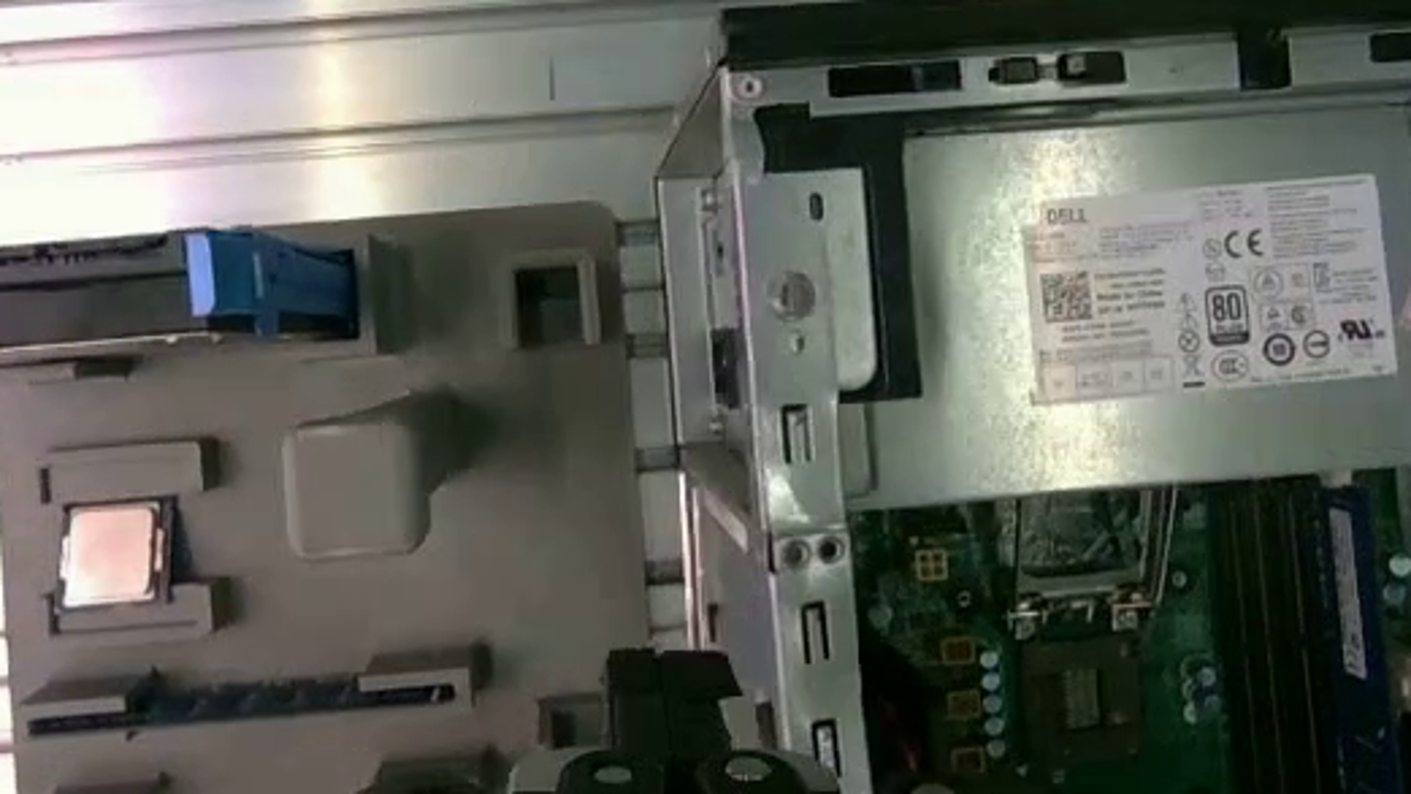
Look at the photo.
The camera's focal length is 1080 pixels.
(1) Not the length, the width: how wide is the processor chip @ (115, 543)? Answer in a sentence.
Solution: My estimate is 3.5 cm.
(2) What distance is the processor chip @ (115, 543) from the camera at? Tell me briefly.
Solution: 35.6 cm.
